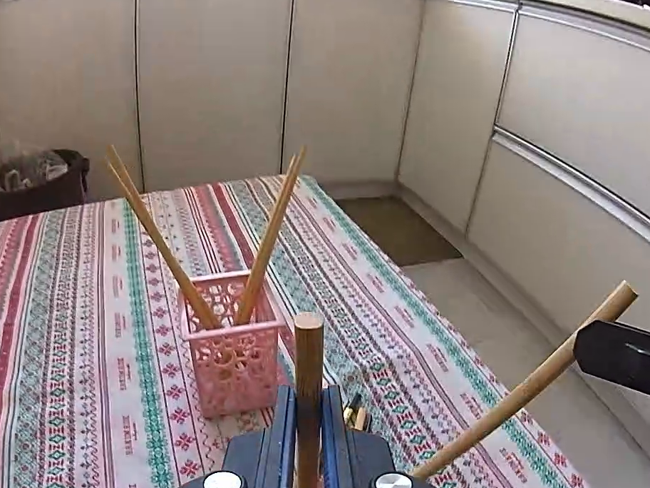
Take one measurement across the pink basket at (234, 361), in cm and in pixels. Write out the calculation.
Physical size ≈ 12.1 cm
Opposite edges: (221, 274), (248, 410)
Apparent size = √((248 − 221)² + (410 − 274)²) = 139 px
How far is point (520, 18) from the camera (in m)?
0.770
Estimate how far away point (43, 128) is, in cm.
92.1
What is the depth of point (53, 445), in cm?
32.1
